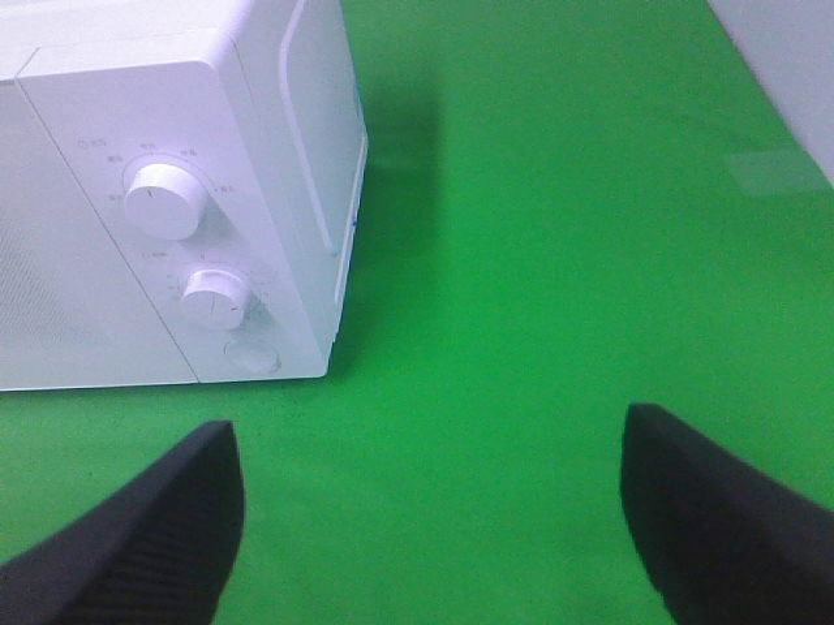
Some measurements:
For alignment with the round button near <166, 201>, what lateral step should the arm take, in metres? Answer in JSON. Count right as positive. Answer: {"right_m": -0.120}
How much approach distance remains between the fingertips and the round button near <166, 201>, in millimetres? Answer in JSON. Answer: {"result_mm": 219}
